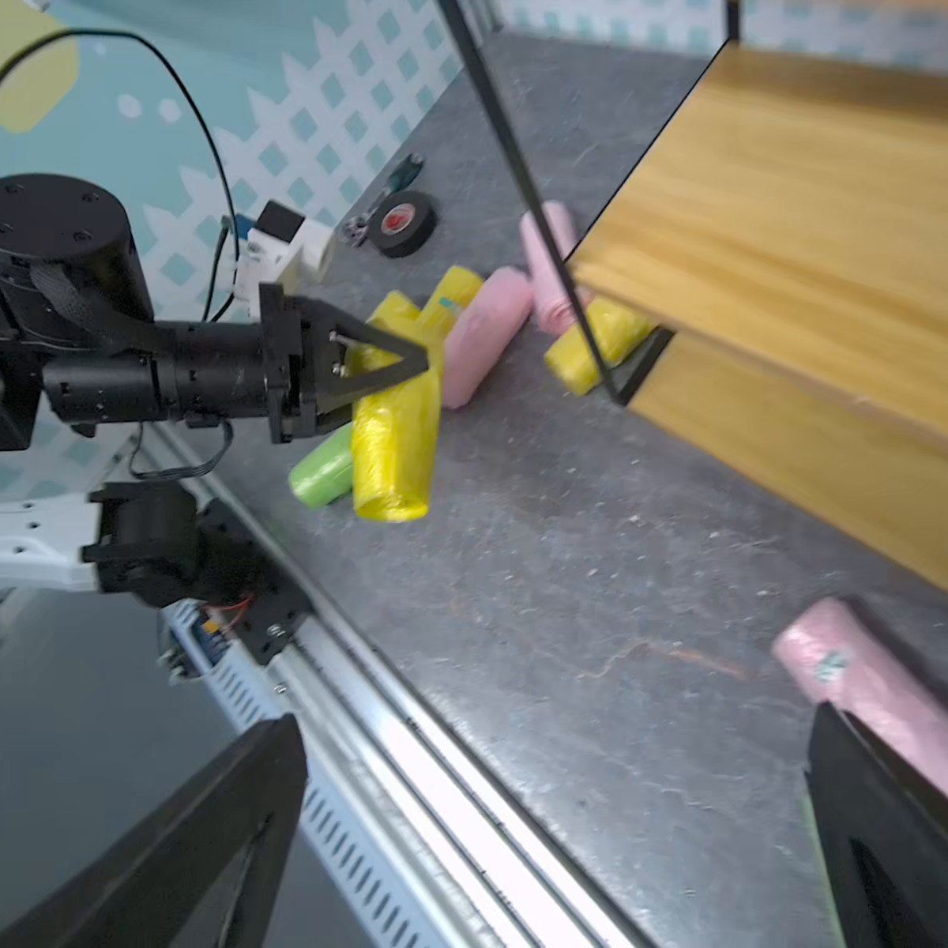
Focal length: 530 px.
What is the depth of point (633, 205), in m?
0.337
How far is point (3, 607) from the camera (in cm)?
64.9
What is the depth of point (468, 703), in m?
0.431
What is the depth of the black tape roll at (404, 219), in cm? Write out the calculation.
Actual size ≈ 8.8 cm
Edge pixels: (377, 248), (428, 196)
Apparent size = √((428 - 377)² + (248 - 196)²) = 73 px
Depth = focal length × actual size / apparent size = 530 × 8.8 / 73 = 63.9 cm
